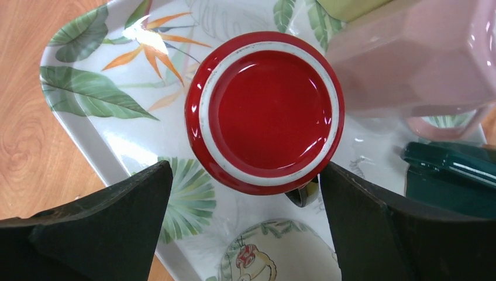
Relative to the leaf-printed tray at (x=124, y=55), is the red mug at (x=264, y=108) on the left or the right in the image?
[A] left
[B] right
B
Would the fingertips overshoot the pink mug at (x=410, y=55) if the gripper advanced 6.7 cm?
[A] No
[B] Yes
B
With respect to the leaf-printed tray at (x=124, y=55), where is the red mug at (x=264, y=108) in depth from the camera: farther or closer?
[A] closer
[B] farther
A
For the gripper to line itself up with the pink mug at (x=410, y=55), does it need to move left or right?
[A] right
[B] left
A
